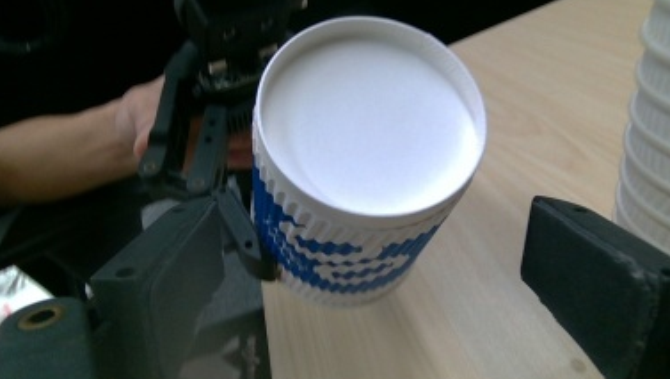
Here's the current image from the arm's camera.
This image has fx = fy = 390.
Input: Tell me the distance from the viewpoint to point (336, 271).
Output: about 119 millimeters
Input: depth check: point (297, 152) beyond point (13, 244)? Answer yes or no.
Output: no
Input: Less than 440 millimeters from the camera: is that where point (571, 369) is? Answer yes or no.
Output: yes
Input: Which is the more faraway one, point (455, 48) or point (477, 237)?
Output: point (455, 48)
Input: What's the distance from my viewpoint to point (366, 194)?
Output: about 93 millimeters
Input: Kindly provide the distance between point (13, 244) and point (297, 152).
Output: about 421 millimeters
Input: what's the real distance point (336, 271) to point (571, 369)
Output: about 139 millimeters
